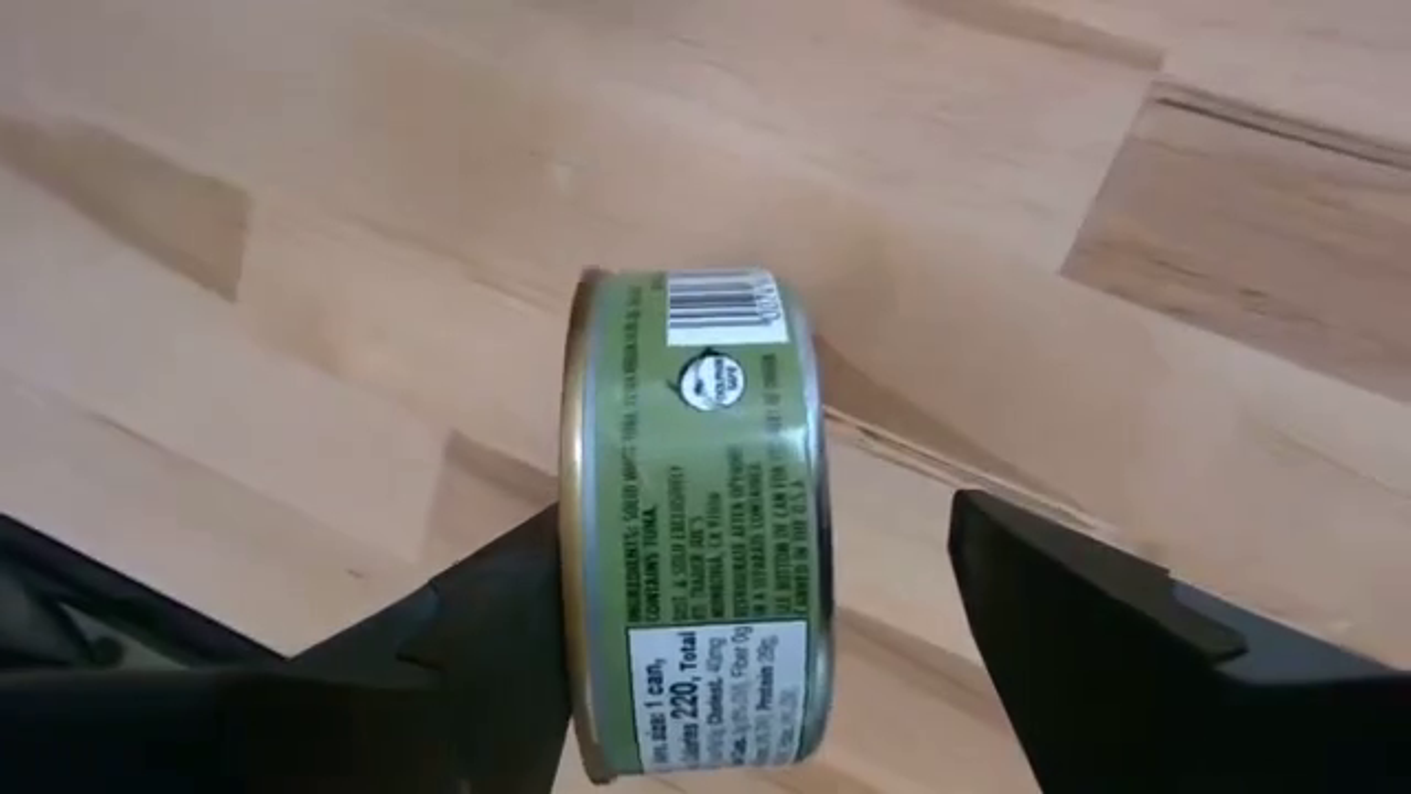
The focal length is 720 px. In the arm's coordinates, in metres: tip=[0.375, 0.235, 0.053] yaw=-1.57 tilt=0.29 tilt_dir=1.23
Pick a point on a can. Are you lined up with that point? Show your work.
Can: pixel (693, 462)
Going straight down, the gripper lands at: (786, 523)
Offset right in the image ≈ -0.008 m
Offset up in the image ≈ 0.017 m
Image right, in the arm's axes = (cos(yaw), sin(yaw)) = (cos(-1.57), sin(-1.57)) = (0.001, -1.000)
Image up, in the arm's axes = (-sin(yaw), cos(yaw)) = (1.000, 0.001)
Move = offset right × image right + offset up × image up = -0.008 × (0.001, -1.000) + 0.017 × (1.000, 0.001) = (0.017, 0.008) m
Target = tip + move = (0.375, 0.235) + (0.017, 0.008) = (0.392, 0.243) m
Length of the move = √(0.017² + 0.008²) = 0.019 m
Lined up (within 0.02 m)? 0.019 < 0.02, so yes
